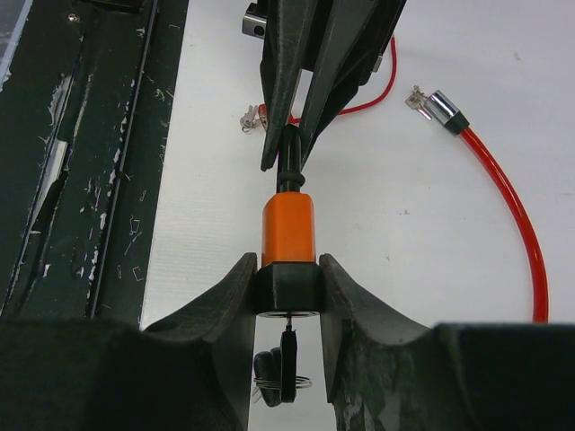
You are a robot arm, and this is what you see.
<question>Pick the nearer of the surface at <363, 26> and the surface at <231, 387>.</question>
<answer>The surface at <231, 387></answer>
<question>Out of the surface at <88, 290> and the surface at <111, 387>, which one is the farther away?</question>
<answer>The surface at <88, 290></answer>
<question>Identify the one closer to the camera: the surface at <408, 56> or the surface at <242, 289>.</question>
<answer>The surface at <242, 289></answer>
<question>Roughly how far is the surface at <363, 26> from the surface at <111, 387> in the actual scene? Report lengths in millimeters. Roughly is fine.</question>
<answer>149 mm</answer>
<question>camera to the surface at <240, 343> distance pls
Report lengths in millimeters. Roughly is fine.</question>
<answer>86 mm</answer>
<question>What is the true 3D distance from the surface at <242, 289> to the surface at <231, 387>? Report lengths in millimeters. Roughly is fine.</question>
<answer>32 mm</answer>
